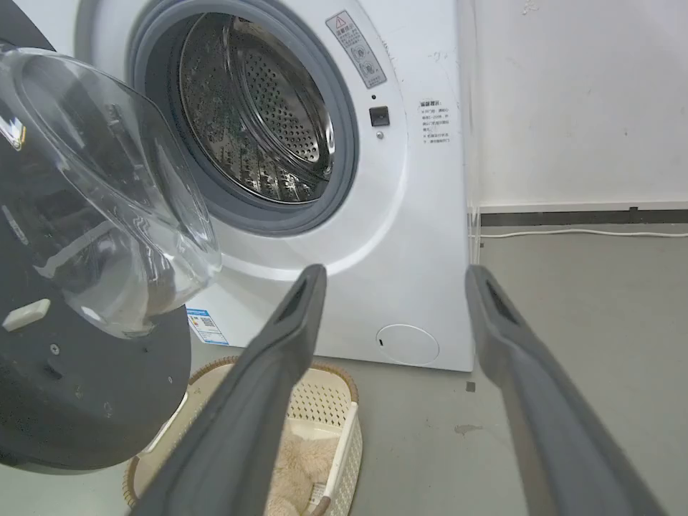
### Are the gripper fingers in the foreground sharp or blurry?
Slightly blurry.

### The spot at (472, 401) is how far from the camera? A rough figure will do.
roughly 24 in

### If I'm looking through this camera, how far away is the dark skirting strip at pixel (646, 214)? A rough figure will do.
roughly 32 in

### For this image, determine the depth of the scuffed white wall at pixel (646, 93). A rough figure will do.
roughly 27 in

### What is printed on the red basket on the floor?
The basket is cream, not red.

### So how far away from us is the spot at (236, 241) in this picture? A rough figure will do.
roughly 25 in

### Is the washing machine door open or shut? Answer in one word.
Open

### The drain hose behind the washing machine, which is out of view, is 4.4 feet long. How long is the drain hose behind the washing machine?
4.4 feet

